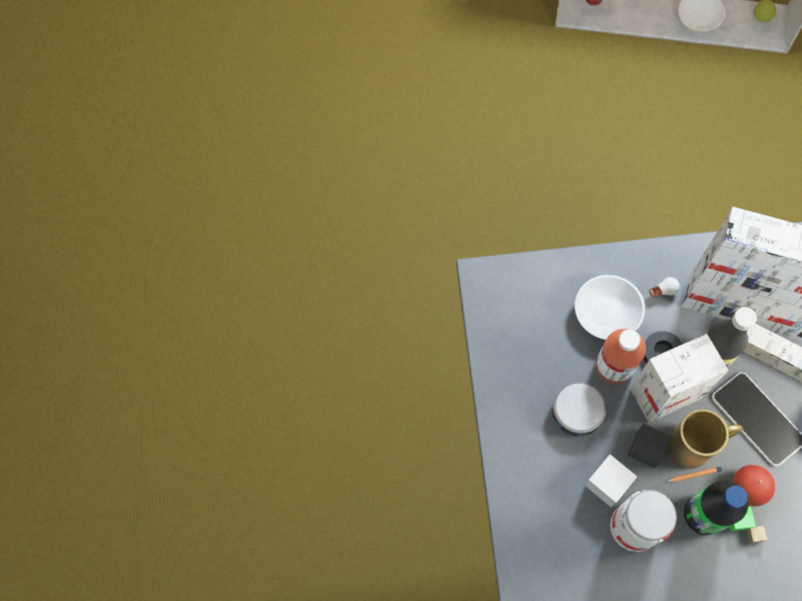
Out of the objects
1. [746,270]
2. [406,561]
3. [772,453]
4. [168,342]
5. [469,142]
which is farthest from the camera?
[469,142]

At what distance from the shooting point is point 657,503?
1.387 metres

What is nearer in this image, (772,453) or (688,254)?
(772,453)

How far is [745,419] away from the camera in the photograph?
1559mm

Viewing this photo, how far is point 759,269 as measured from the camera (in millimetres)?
1422

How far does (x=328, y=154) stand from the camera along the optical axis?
8.825 feet

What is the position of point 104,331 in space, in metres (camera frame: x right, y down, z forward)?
(-0.788, 0.083, 2.537)

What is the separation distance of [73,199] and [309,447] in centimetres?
99.0

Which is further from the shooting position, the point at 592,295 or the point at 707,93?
the point at 707,93

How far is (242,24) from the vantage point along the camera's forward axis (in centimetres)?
285.9

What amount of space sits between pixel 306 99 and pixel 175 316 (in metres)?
0.736

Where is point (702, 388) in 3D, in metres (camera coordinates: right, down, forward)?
(0.465, 0.136, 1.477)

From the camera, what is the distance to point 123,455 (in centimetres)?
241.8

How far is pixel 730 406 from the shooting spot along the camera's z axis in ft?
5.143

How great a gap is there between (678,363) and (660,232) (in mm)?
1193

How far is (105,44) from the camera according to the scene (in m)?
2.858

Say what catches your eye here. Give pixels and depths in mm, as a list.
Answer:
- can [578, 409]: 1551 mm
- bottle [716, 507]: 1379 mm

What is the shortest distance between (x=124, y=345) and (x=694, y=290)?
1549mm
